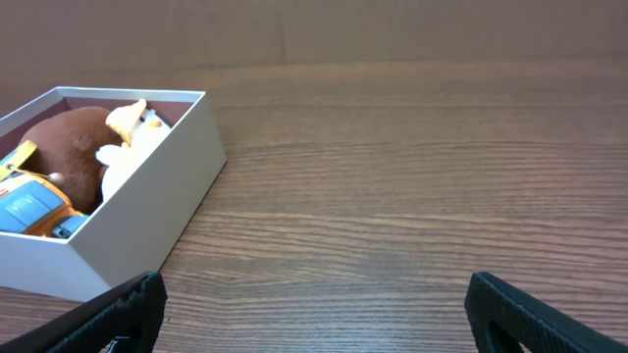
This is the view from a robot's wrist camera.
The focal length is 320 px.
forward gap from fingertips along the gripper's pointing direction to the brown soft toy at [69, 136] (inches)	9
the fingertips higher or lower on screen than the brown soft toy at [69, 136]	lower
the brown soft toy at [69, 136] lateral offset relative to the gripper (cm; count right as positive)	-24
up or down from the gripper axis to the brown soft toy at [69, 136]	down
